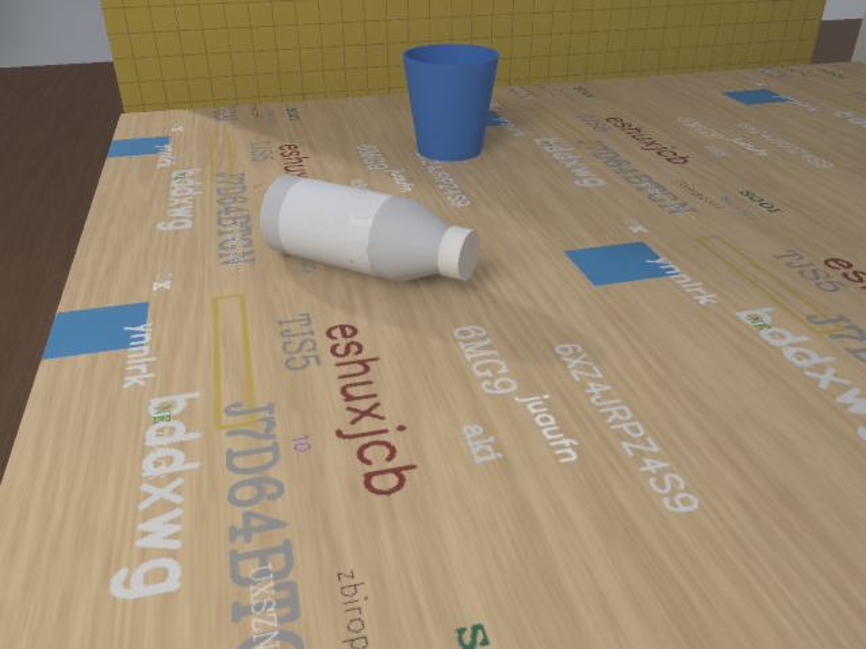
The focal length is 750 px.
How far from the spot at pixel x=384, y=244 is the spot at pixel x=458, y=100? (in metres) 0.230 m.
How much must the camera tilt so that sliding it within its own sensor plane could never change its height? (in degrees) 58 deg.
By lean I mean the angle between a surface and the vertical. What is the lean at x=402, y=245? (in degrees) 19 deg.
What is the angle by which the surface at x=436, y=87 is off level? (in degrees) 82 deg.
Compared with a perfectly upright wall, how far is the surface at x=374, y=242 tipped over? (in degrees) 17 deg.
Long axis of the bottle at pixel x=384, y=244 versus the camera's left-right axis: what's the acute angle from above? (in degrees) 28 deg.
